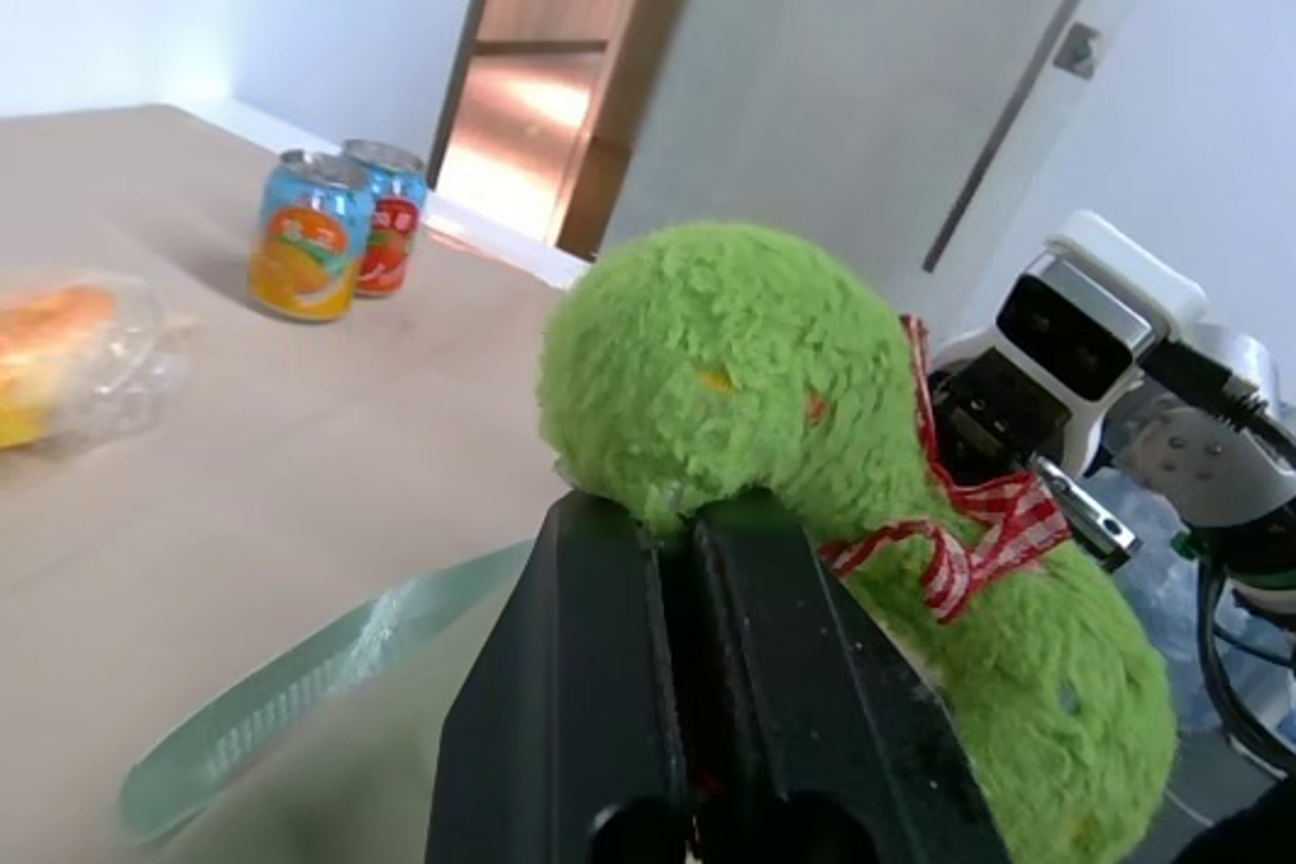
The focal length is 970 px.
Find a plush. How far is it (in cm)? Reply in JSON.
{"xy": [762, 381], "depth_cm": 8.8}
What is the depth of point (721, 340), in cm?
8.9
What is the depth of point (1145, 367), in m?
0.334
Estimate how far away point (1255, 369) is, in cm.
33.1
